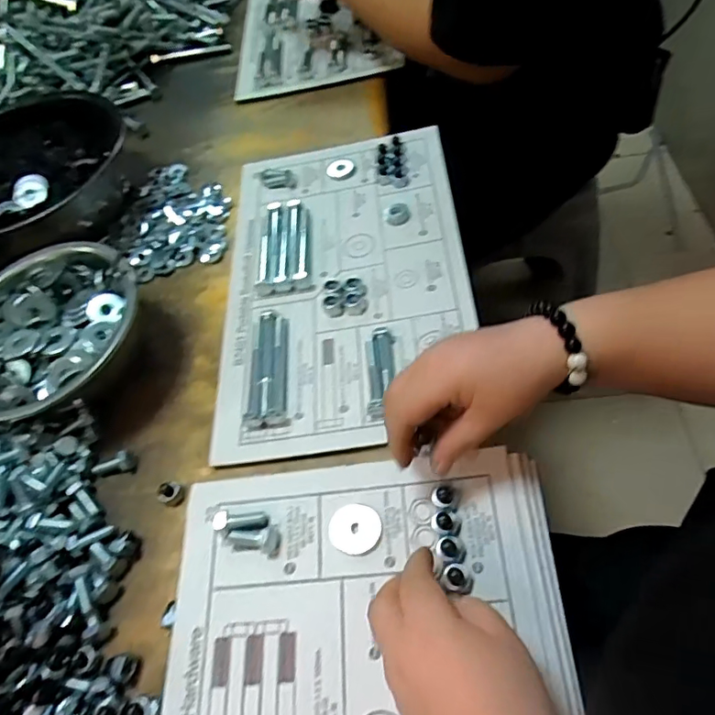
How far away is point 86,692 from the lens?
0.34m

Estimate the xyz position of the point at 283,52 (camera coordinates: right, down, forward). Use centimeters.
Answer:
(-10.2, -42.5, 78.0)

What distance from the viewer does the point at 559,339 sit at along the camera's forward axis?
11.83 inches

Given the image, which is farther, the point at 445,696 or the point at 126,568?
the point at 126,568

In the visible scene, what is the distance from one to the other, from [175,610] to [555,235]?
79.6 centimetres

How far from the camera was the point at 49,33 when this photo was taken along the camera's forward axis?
0.74 metres

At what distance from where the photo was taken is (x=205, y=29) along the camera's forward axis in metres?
0.84

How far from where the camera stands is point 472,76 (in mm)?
595

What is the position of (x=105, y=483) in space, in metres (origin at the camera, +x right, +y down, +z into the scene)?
(-0.202, 0.103, 0.433)

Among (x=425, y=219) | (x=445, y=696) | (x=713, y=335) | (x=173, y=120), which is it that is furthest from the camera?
(x=173, y=120)

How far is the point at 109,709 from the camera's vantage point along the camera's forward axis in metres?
0.33

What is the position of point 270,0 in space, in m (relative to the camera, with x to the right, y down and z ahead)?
(-0.133, -0.551, 0.868)

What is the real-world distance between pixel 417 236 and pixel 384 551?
307 millimetres

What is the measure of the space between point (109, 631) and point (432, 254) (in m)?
0.40

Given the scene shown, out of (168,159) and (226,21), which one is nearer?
(168,159)

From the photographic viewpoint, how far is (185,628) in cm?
33.5

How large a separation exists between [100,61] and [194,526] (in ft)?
2.26

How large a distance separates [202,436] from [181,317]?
0.14 m

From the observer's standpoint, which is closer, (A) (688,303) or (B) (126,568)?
(A) (688,303)

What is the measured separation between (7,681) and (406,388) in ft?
1.00

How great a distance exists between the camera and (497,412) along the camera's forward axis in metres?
0.30

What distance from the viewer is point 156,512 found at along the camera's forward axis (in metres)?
0.41

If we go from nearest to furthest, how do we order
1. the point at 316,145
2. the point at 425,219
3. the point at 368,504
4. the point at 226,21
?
the point at 368,504 < the point at 425,219 < the point at 316,145 < the point at 226,21
